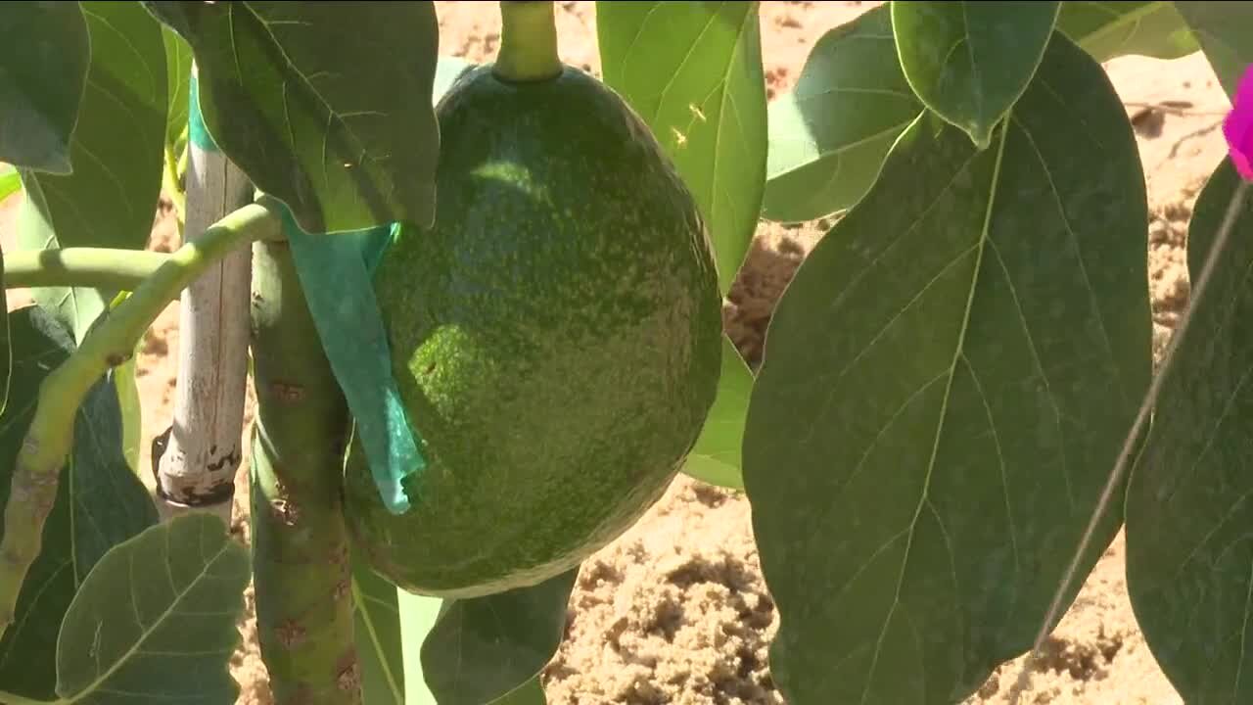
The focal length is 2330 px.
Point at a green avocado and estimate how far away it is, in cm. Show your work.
Location: (539, 340)
Endpoints: (487, 592), (591, 80)
Apparent size = √((591 − 487)² + (592 − 80)²) = 522 px
True size ≈ 11.6 cm
Depth = focal length × true size / apparent size = 2330 × 11.6 / 522 = 51.8 cm
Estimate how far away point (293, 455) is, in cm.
56.4
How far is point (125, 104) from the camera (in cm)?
60.5
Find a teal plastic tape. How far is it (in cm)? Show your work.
Location: (358, 345)
Endpoints: (289, 210), (406, 511)
Apparent size = √((406 − 289)² + (511 − 210)²) = 323 px
True size ≈ 7.2 cm
Depth = focal length × true size / apparent size = 2330 × 7.2 / 323 = 51.9 cm
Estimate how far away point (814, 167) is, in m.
0.69
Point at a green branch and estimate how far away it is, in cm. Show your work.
Location: (299, 494)
Endpoints: (280, 246), (313, 701)
Apparent size = √((313 − 280)² + (701 − 246)²) = 456 px
True size ≈ 11.2 cm
Depth = focal length × true size / apparent size = 2330 × 11.2 / 456 = 57.2 cm
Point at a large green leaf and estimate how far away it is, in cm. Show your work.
Location: (950, 396)
Endpoints: (840, 701), (1081, 49)
Apparent size = √((1081 − 840)² + (701 − 49)²) = 695 px
True size ≈ 16.8 cm
Depth = focal length × true size / apparent size = 2330 × 16.8 / 695 = 56.3 cm
